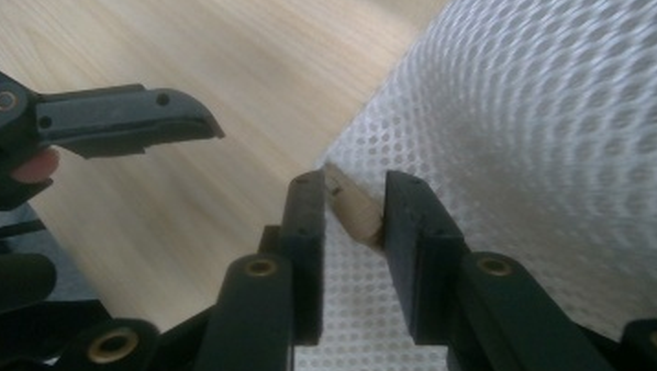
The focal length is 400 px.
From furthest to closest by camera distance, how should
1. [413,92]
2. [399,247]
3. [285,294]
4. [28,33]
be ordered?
[28,33], [413,92], [399,247], [285,294]

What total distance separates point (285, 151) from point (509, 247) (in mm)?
81

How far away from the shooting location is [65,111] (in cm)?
9.7

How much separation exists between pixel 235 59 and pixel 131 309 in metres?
0.116

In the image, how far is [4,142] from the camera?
0.096 m

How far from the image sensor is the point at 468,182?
10.8 cm

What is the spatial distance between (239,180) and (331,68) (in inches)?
2.13

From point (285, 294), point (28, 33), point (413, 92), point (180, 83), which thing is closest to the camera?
point (285, 294)

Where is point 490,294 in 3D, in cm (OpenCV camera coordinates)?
(2.4, 1.6, 6.0)

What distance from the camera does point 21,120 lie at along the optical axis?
9.6 cm

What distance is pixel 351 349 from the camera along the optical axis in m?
0.130

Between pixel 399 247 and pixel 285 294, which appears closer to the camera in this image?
pixel 285 294

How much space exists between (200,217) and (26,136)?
0.070 m

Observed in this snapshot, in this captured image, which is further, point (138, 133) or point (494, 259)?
point (138, 133)

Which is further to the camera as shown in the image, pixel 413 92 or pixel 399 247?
pixel 413 92

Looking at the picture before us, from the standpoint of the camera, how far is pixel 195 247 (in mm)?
160

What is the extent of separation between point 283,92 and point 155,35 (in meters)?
0.072

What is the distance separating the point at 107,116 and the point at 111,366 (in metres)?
0.069

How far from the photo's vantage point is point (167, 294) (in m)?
0.165

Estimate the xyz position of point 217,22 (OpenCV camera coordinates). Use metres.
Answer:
(-0.045, -0.066, 0.158)

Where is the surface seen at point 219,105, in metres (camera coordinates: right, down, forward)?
(-0.043, -0.032, 0.157)

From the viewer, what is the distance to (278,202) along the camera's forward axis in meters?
0.145

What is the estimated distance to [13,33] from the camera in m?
0.213
